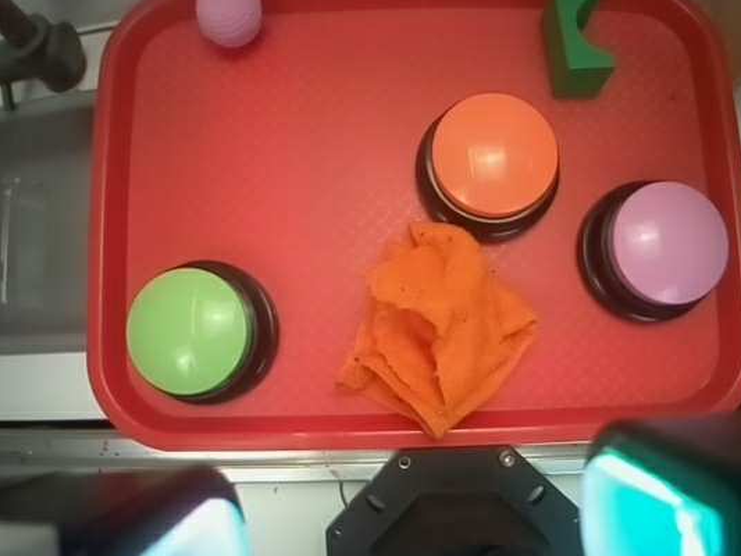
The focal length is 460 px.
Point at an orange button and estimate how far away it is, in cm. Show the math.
Pixel: (494, 156)
Opposite edges: (427, 155), (558, 155)
Span in the image = 558 - 427 = 131 px
Real span ~ 7.2 cm
Distance from the camera = focal length * real span / span in the image = 460 * 7.2 / 131 = 25.3 cm
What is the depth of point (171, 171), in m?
0.282
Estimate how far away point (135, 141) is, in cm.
28.2
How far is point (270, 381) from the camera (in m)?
0.278
